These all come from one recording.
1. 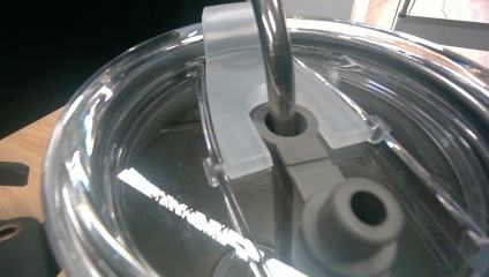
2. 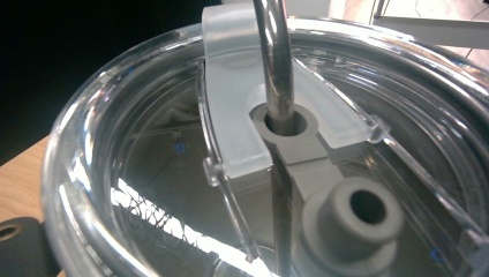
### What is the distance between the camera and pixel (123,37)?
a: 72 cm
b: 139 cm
b

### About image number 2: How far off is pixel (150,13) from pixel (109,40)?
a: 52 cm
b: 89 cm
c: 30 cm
c

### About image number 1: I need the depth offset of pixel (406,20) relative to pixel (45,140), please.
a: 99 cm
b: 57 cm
a

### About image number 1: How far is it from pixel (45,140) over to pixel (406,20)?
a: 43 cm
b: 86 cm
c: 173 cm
c

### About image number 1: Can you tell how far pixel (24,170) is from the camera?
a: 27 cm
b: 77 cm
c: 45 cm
a

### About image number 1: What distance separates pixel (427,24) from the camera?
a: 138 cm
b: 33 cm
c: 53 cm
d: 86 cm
a

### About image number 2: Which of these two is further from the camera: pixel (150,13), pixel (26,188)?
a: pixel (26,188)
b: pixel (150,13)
b

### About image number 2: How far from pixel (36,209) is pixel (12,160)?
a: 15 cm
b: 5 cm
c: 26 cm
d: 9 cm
a

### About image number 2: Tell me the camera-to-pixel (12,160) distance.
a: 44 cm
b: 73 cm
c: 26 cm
a

